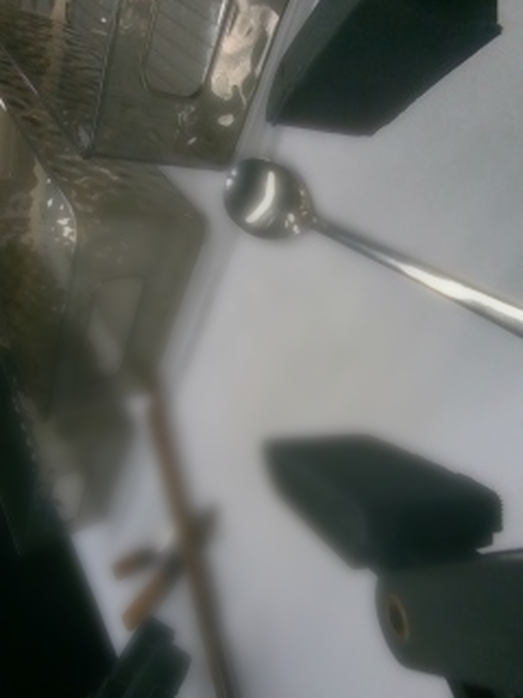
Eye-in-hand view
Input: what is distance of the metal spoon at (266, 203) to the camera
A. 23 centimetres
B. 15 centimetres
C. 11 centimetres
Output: A. 23 centimetres
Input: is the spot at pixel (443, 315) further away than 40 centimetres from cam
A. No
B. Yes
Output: A. No
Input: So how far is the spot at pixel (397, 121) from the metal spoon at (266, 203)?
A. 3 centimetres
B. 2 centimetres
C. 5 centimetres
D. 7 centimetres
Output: D. 7 centimetres
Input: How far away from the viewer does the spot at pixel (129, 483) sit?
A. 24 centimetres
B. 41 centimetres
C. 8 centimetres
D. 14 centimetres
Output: B. 41 centimetres
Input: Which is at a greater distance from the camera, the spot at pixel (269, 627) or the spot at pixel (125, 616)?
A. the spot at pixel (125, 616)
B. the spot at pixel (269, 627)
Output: A. the spot at pixel (125, 616)
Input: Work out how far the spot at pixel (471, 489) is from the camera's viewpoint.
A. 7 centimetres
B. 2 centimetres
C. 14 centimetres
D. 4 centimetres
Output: A. 7 centimetres
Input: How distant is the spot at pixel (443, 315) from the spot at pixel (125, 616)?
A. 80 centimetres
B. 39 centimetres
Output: B. 39 centimetres
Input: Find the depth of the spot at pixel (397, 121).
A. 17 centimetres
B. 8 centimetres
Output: A. 17 centimetres
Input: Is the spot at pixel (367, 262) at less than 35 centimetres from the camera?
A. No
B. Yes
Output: B. Yes
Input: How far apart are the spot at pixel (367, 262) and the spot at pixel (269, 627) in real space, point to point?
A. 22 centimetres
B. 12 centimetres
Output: A. 22 centimetres
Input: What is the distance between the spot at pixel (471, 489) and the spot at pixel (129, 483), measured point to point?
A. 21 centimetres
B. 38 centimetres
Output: B. 38 centimetres
